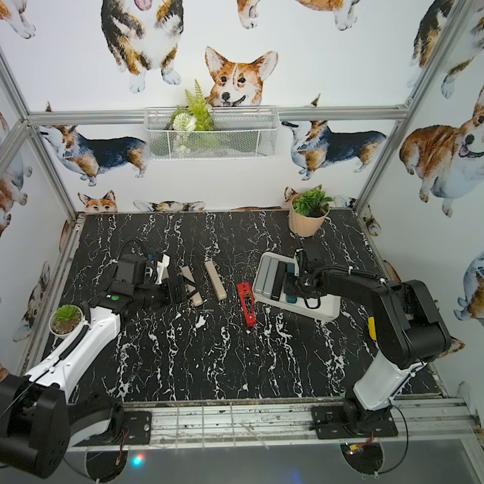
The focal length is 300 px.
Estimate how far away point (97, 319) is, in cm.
55.8
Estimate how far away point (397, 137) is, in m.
1.006
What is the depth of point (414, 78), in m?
0.892
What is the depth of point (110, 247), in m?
1.135
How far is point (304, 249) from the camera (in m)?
0.802
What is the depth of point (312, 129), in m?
1.016
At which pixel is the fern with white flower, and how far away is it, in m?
(190, 117), 0.840 m
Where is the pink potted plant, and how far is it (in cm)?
(309, 209), 106.8 cm
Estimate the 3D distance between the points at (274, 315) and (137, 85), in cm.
81.4
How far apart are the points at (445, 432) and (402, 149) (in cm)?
83.5
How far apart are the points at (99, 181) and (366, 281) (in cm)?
95.7
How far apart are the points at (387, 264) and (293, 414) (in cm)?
66.4
